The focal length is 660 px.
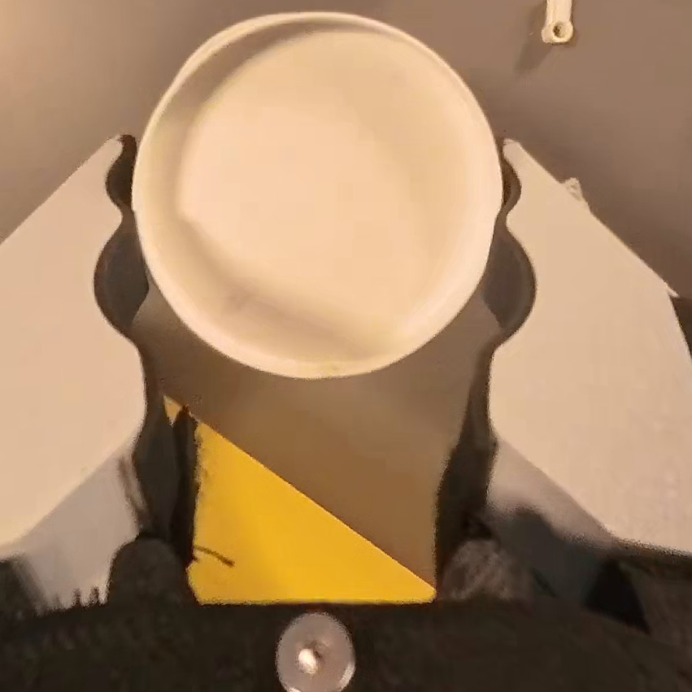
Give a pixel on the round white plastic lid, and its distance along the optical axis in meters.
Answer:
[315,189], 0.113 meters

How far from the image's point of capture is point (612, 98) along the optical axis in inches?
8.43

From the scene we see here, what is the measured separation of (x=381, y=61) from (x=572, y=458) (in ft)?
0.231

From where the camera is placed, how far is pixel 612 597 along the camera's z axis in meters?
0.070

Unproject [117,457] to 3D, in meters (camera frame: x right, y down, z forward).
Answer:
(-0.024, 0.011, 0.072)

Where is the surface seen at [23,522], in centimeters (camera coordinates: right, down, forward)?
(-3.1, 1.6, 6.6)

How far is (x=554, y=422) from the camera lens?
0.254 ft

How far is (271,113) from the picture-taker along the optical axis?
108mm

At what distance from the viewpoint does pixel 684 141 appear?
8.77 inches

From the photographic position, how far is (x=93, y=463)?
71mm

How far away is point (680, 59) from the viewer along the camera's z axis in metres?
0.211

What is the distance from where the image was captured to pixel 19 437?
0.073m
